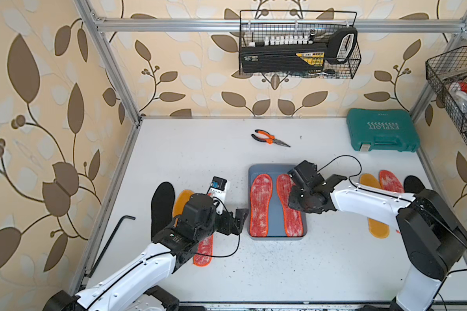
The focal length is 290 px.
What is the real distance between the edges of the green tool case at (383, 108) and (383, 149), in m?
0.18
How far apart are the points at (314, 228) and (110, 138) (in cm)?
79.8
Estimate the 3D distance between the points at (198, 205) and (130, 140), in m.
0.73
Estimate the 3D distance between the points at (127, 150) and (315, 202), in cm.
83.7
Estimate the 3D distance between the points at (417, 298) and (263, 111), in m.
0.86
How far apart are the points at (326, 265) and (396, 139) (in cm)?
55.7
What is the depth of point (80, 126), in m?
0.91
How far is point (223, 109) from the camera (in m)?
1.22
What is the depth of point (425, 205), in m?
0.53
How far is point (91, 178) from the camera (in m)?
0.96
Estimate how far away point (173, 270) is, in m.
0.59
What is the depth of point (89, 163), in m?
0.95
